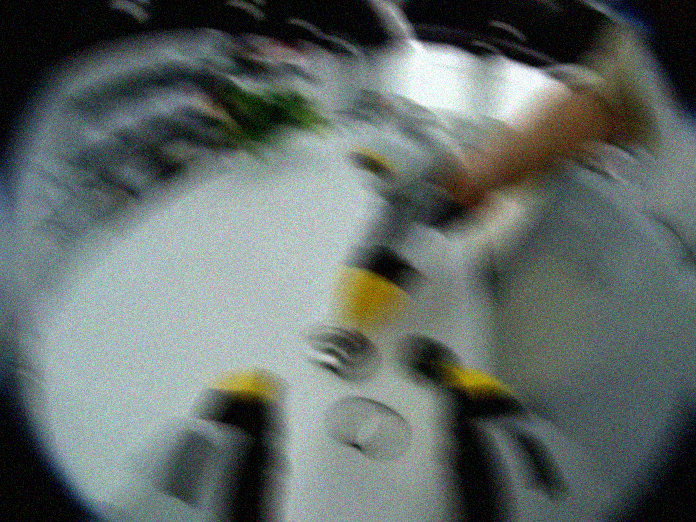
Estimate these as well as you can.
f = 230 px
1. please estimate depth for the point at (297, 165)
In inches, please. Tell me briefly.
I'd say 27.6 in.
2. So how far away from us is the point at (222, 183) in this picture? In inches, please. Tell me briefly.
The camera is 25.8 in from the point at (222, 183).
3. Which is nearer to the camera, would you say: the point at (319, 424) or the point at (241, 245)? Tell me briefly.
It's the point at (319, 424).
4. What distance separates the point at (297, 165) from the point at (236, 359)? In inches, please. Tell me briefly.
I get 26.3 in.
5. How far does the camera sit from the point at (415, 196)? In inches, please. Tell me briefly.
Looks like 7.6 in.
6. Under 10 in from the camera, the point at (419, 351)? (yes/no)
Yes.
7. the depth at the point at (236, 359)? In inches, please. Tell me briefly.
About 7.6 in.
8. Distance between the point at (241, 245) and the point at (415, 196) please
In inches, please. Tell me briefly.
Around 11.3 in, point to point.
